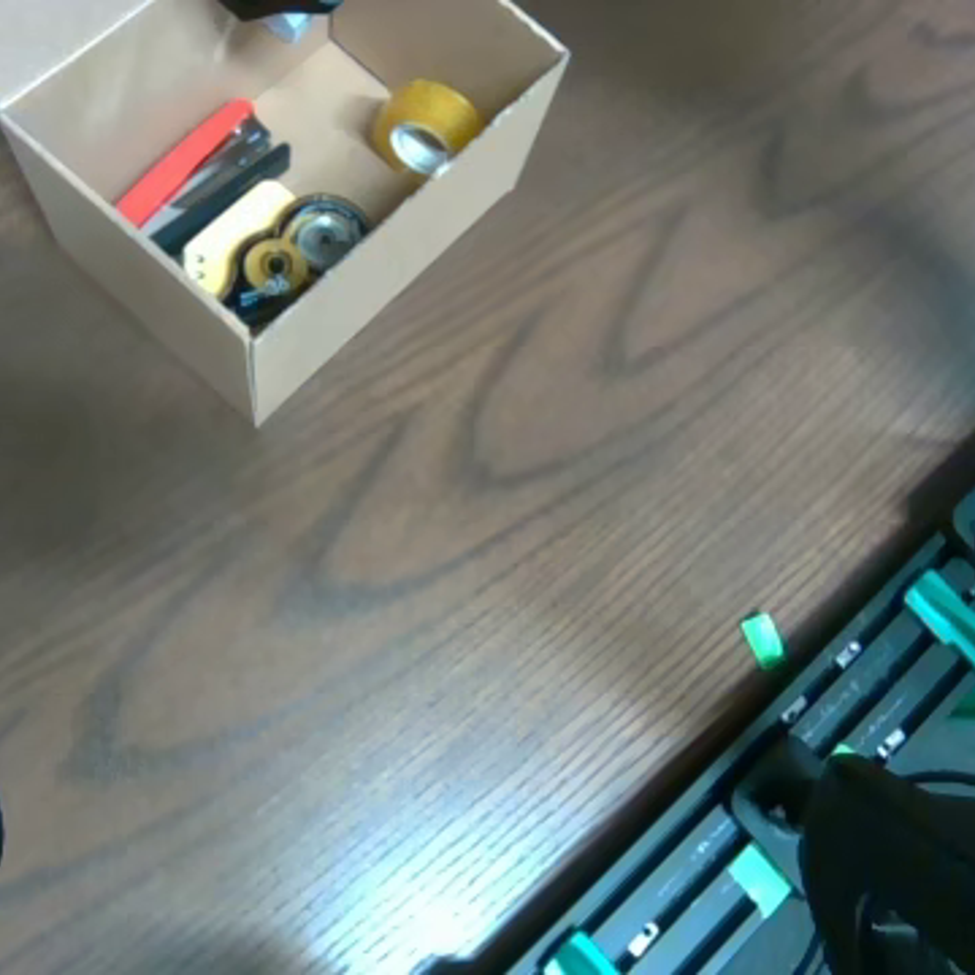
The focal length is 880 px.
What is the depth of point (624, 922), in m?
0.357
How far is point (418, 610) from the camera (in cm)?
40.0
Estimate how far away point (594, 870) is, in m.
0.379
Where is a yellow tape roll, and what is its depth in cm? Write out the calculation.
Location: (426, 123)
Edge pixels: (389, 161), (458, 92)
Size in pixels = √((458 − 389)² + (161 − 92)²) = 98 px
Physical size ≈ 4.7 cm
Depth = focal length × physical size ÷ size in pixels = 880 × 4.7 ÷ 98 = 42.2 cm
